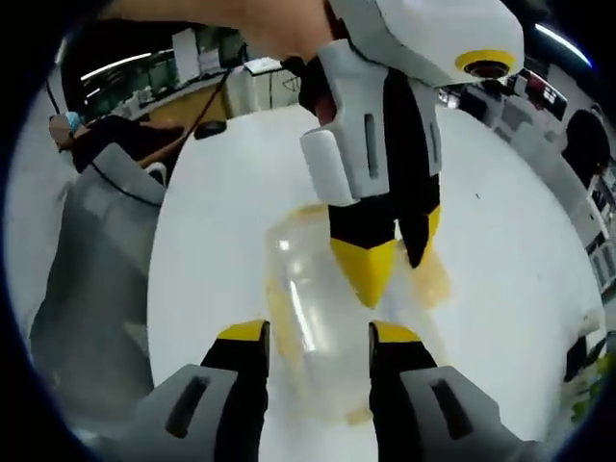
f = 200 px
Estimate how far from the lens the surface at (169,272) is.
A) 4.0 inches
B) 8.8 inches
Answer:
B
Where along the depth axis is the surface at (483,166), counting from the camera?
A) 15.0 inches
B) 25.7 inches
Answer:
A
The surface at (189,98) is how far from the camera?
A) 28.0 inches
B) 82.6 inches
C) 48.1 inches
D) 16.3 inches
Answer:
C
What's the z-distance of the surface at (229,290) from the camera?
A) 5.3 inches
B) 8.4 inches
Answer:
B
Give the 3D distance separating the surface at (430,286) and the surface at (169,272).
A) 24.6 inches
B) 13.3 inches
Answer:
B
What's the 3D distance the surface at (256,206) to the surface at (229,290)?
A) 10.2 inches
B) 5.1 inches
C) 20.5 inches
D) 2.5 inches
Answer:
B
